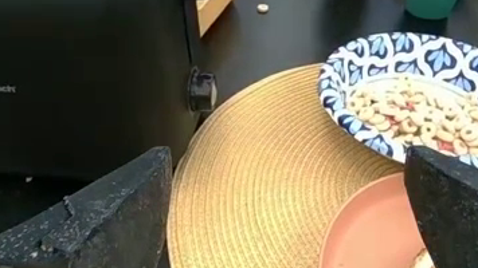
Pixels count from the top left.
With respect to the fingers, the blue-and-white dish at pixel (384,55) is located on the right.
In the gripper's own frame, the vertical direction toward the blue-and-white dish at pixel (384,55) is down.
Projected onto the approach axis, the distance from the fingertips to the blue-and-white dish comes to 0.32 meters.
